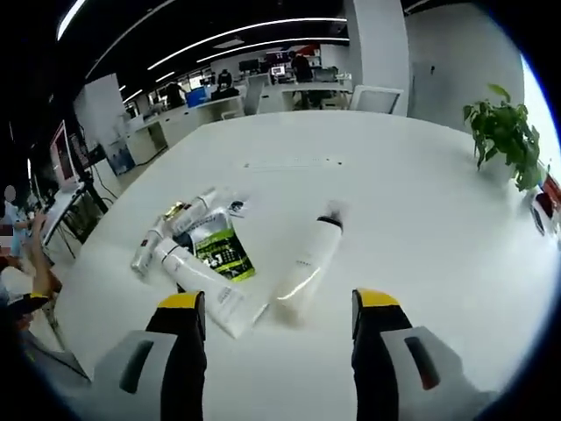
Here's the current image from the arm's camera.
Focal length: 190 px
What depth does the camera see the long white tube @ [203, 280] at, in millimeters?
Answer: 207
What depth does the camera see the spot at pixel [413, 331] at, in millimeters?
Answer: 48
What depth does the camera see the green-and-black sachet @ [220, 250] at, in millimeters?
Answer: 265
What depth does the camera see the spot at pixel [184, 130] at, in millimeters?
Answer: 2283
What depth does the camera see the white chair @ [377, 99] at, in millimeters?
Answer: 829
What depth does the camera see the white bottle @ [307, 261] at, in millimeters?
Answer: 192
